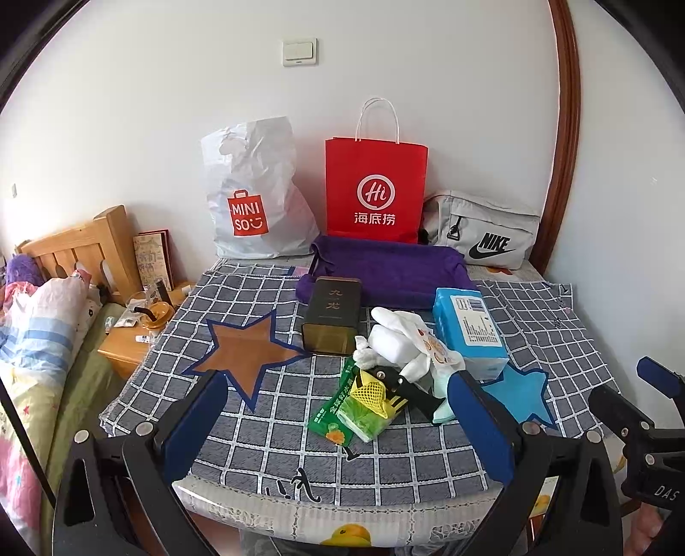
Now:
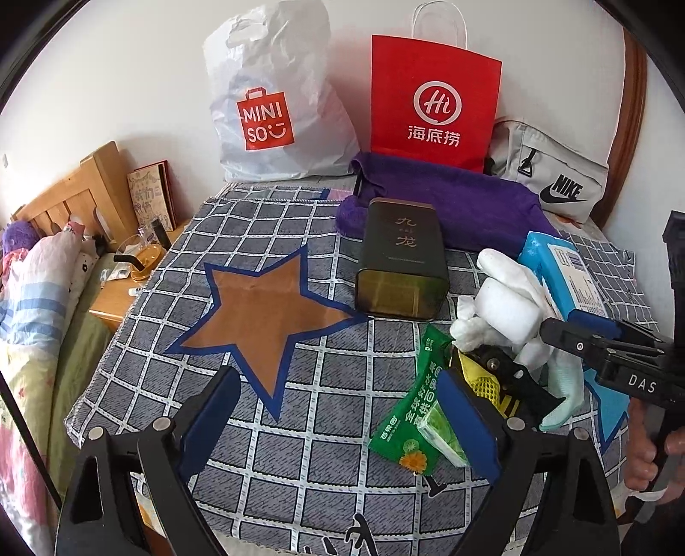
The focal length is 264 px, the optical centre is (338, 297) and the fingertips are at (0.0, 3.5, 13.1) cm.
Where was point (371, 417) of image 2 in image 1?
[309, 410]
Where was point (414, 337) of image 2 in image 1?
[341, 365]
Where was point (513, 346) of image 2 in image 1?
[397, 365]
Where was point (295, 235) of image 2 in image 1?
[268, 302]
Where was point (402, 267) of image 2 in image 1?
[328, 321]
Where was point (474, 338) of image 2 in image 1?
[367, 360]
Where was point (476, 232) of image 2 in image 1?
[394, 294]
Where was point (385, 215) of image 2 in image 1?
[323, 288]
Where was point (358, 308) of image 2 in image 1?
[306, 349]
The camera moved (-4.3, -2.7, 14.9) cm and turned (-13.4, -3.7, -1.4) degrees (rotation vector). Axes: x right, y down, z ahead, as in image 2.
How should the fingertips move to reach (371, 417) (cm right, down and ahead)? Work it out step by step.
Same point in image 1: (309, 410)
Lens distortion: small
Without the rotation = (309, 410) rotated by (13.4, 3.7, 1.4) degrees = (326, 342)
Shift in y = 342 − 417 = -75 px
Pixels from centre = 342 − 297 = 45 px
Depth = (focal length × move down − pixels from centre × move ahead) / shift = (264 × (-2.7) − 45 × 14.9) / (-75) = (-712.8 − 670.5) / (-75) = -1383.3 / (-75) = 18.4 cm
Right of the camera ≈ 2.5 cm
Down from the camera ≈ 9.1 cm
From the fingertips = (right, down, depth) − fingertips = (2.5, 9.1, 18.4) − (0.0, 3.5, 13.1) = (2.5, 5.6, 5.3) cm
Between the fingers? no
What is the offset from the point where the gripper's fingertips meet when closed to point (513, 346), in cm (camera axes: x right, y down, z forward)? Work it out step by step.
Same point in image 1: (397, 365)
Lens distortion: too large to triangulate
Depth ≈ 16.6 cm
Right of the camera ≈ 13.3 cm
Down from the camera ≈ 3.7 cm
From the fingertips = (right, down, depth) − fingertips = (13.3, 3.7, 16.6) − (0.0, 3.5, 13.1) = (13.3, 0.2, 3.5) cm
Between the fingers? no
